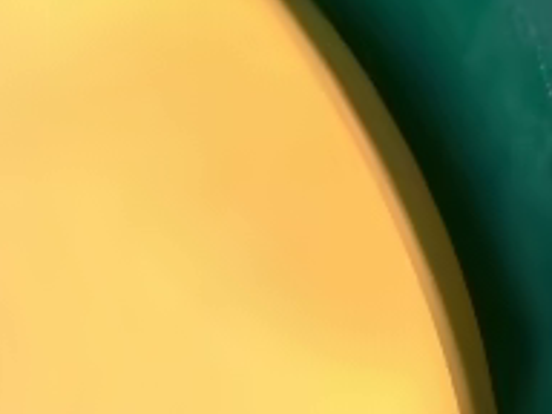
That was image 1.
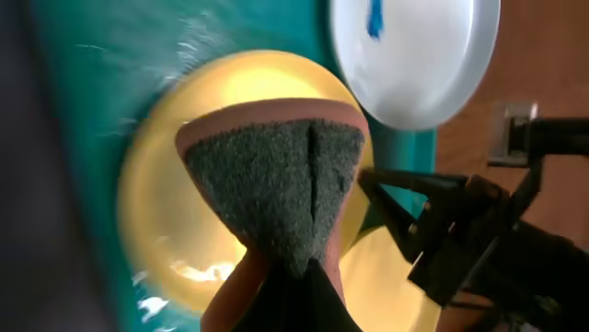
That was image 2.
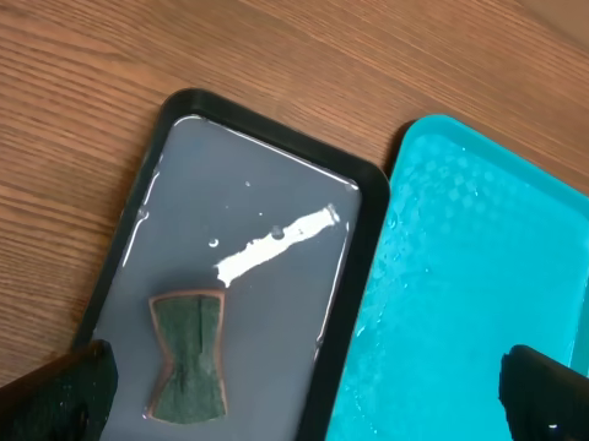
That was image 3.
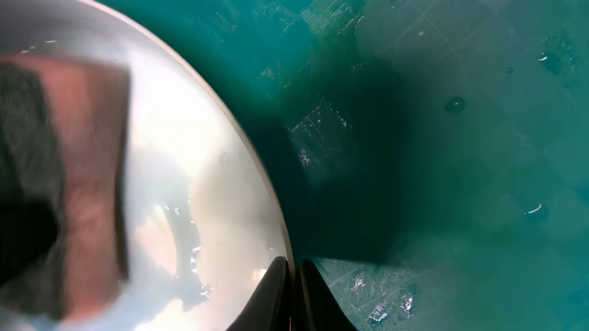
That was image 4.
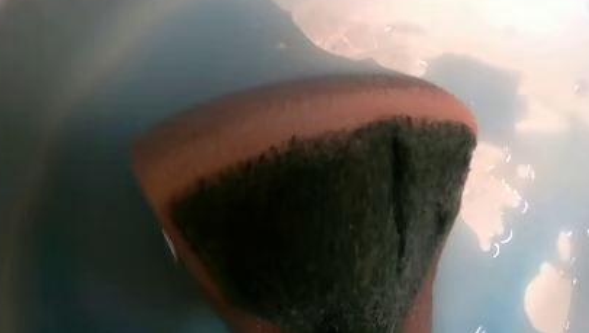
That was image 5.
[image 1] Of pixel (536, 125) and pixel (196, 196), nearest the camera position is pixel (536, 125).
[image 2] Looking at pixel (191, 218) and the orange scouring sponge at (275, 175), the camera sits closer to the orange scouring sponge at (275, 175).
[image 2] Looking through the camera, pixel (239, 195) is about 9 cm away.
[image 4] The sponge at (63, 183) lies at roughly 10 cm from the camera.
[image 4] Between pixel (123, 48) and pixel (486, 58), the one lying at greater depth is pixel (123, 48).
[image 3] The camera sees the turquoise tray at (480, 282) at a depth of 39 cm.
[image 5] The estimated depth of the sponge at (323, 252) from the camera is 8 cm.
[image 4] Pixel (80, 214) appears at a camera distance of 11 cm.
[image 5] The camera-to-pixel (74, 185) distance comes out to 9 cm.
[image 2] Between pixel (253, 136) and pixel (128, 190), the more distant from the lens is pixel (128, 190).
